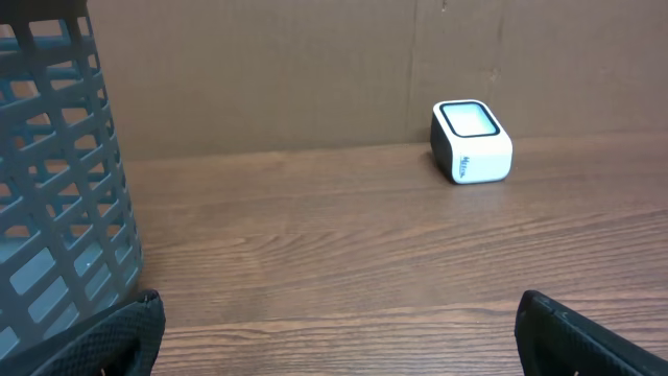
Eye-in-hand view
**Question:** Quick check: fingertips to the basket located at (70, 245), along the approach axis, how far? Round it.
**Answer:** 11 cm.

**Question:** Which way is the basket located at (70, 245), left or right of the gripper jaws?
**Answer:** Looks like left.

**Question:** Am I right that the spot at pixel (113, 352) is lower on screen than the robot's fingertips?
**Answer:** Yes.

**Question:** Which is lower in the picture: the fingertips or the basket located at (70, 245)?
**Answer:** The fingertips are lower in the picture.

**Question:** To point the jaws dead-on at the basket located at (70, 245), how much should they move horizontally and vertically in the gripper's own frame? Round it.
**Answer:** You'd move 17 cm to the left and 6 cm down.

